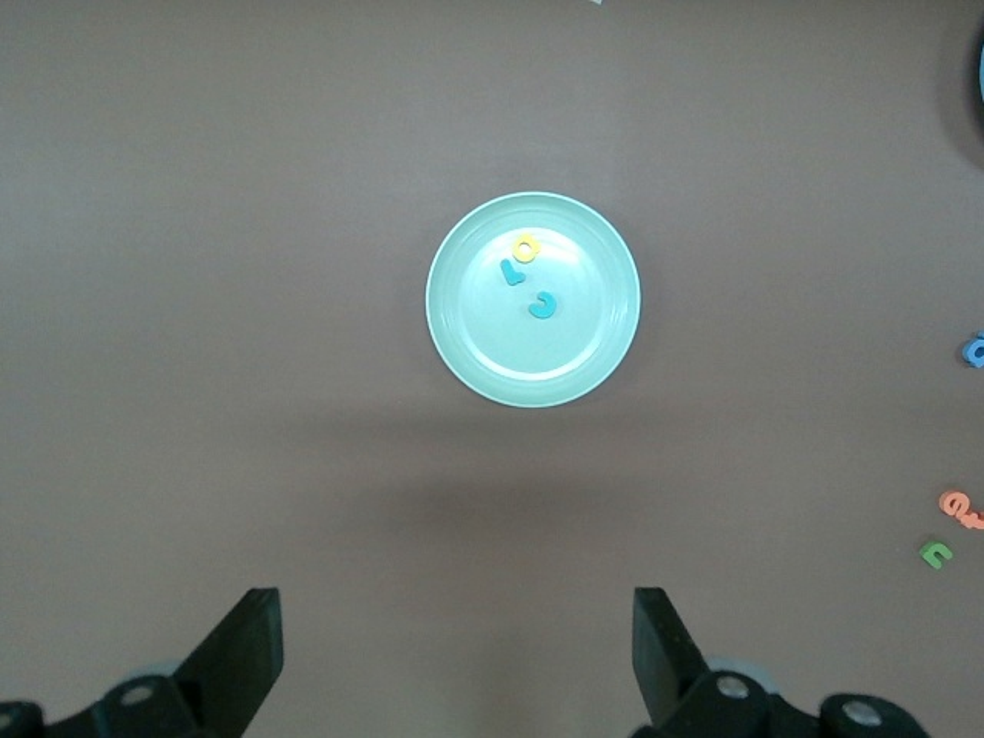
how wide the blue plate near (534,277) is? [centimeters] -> ~19.7 centimeters.
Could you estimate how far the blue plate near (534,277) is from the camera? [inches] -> ~22.1 inches.
